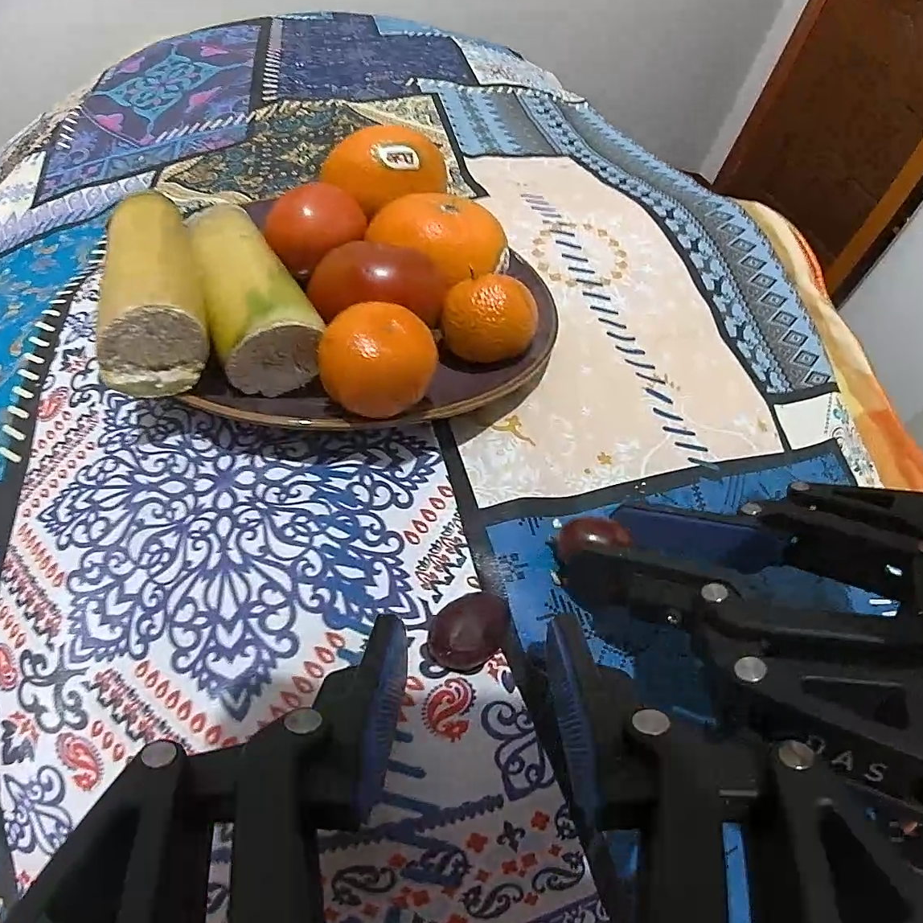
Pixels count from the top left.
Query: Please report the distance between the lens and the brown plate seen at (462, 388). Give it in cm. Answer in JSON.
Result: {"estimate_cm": 17}
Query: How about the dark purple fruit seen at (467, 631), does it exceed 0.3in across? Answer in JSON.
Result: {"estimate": true}
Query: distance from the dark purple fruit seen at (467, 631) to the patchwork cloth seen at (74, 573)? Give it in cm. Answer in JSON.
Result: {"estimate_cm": 12}
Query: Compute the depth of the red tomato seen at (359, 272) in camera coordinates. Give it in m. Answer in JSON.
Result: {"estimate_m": 0.15}
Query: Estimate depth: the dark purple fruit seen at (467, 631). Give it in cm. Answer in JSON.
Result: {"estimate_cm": 13}
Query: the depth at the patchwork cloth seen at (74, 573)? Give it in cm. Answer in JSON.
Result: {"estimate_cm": 11}
